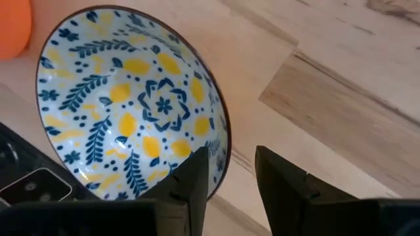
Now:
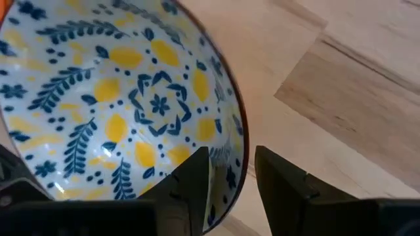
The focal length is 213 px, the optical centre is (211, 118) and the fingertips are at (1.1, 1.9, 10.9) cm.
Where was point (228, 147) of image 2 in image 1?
[218, 140]
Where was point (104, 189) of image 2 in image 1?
[118, 175]
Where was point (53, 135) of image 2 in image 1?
[77, 130]
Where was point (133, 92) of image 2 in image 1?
[142, 94]
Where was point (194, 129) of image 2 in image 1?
[192, 126]
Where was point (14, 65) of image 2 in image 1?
[51, 74]
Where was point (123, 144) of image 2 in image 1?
[133, 138]
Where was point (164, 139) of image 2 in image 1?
[167, 134]
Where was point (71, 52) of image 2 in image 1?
[93, 63]
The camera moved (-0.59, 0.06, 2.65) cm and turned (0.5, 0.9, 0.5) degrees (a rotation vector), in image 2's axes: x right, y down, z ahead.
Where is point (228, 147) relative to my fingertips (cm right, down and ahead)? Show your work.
In image 1: (218, 140)
Lens distortion: small
With the camera's turn undone = (218, 140) rotated by (-0.5, -0.9, -0.5) degrees = (215, 142)
Parallax in x = 215 - 228 = -13 px
Pixels from centre = 215 - 211 = 4 px
Depth = (focal length · move right - pixels from centre · move ahead) / parallax = (213 · (-0.59) - 4 · 2.65) / (-13) = (-125.67 - 10.6) / (-13) = -136.27 / (-13) = 10.5 cm
Right of the camera = (x - centre x) · depth / focal length = (228 - 211) · 10.5 / 213 = 0.8 cm
Down from the camera = (y - centre y) · depth / focal length = (147 - 118) · 10.5 / 213 = 1.4 cm
From the fingertips = (right, down, depth) - fingertips = (0.8, 1.4, 10.5) - (1.1, 1.9, 10.9) = (-0.3, -0.5, -0.4) cm
Between the fingers? yes
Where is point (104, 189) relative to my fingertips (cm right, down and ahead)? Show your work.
In image 1: (118, 175)
Lens distortion: small
With the camera's turn undone = (118, 175) rotated by (-0.5, -0.9, -0.5) degrees = (114, 178)
Parallax in y = 178 - 189 = -11 px
Pixels from centre = 178 - 118 = 60 px
Depth = (focal length · move down - pixels from centre · move ahead) / parallax = (213 · 0.06 - 60 · 2.65) / (-11) = (12.78 - 159) / (-11) = -146.22 / (-11) = 13.3 cm
Right of the camera = (x - centre x) · depth / focal length = (104 - 211) · 13.3 / 213 = -6.7 cm
Down from the camera = (y - centre y) · depth / focal length = (189 - 118) · 13.3 / 213 = 4.4 cm
From the fingertips = (right, down, depth) - fingertips = (-6.7, 4.4, 13.3) - (1.1, 1.9, 10.9) = (-7.8, 2.5, 2.4) cm
Between the fingers? no
